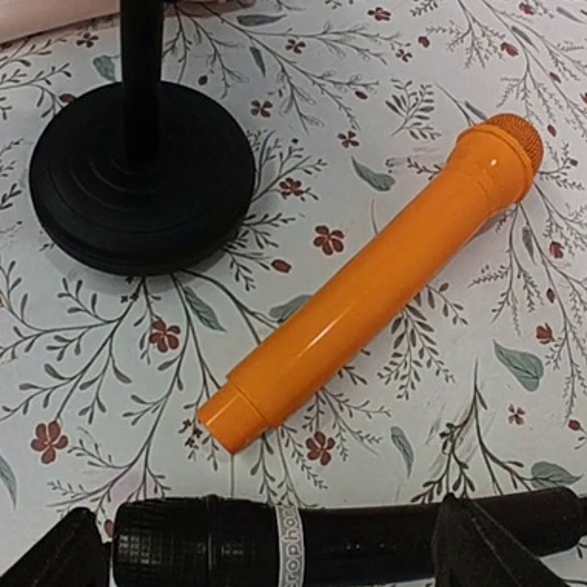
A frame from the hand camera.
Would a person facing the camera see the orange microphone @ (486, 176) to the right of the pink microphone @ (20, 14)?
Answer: no
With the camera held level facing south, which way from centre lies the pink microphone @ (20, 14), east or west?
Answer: east
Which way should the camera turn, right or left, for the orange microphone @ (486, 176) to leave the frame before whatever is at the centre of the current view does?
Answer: left
